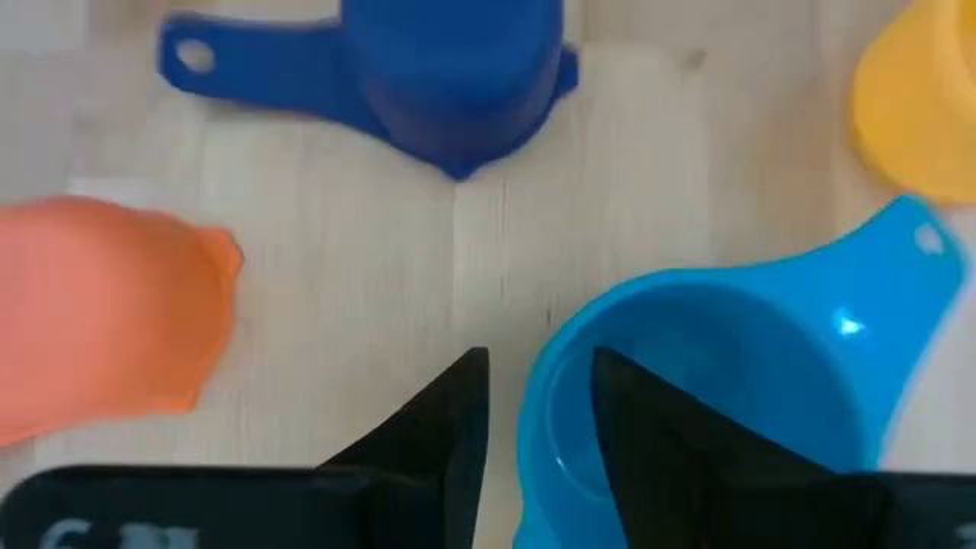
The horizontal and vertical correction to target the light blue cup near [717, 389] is 56 millimeters right and 24 millimeters down.
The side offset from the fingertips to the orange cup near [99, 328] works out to 117 millimeters left.
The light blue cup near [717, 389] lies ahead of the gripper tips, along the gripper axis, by 29 millimeters.
